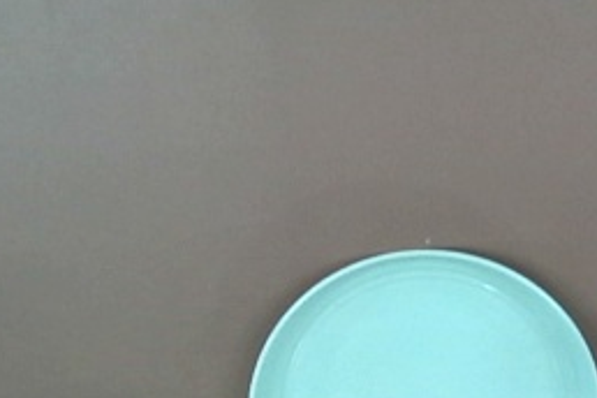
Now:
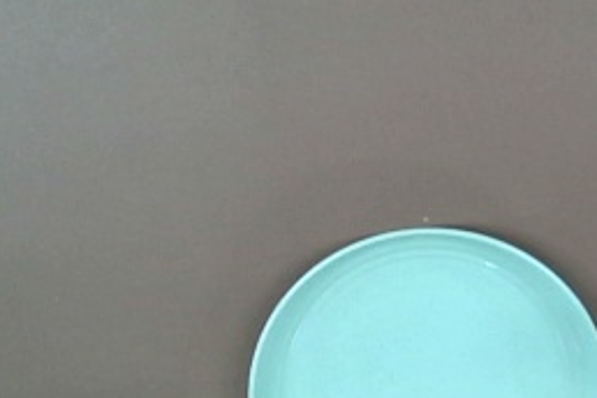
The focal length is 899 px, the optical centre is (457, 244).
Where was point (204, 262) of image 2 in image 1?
[210, 276]
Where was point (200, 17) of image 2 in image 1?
[214, 37]
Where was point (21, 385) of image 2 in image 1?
[25, 391]
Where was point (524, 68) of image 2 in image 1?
[528, 97]
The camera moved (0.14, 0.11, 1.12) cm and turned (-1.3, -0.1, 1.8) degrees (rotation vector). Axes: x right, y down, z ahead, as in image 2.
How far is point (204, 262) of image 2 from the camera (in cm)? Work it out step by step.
In image 1: (210, 276)
Lens distortion: small
Corrected for the turn = (210, 276) rotated by (1.3, 0.1, -1.8) degrees = (213, 263)
Disparity in x = 213 - 204 = 9 px, too small to triangulate
Estimated depth ≈ 49.5 cm
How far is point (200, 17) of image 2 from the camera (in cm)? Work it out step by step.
In image 1: (214, 37)
Lens distortion: small
Corrected for the turn = (214, 37) rotated by (1.3, 0.1, -1.8) degrees = (208, 23)
Disparity in x = 208 - 200 = 8 px, too small to triangulate
Estimated depth ≈ 46.6 cm
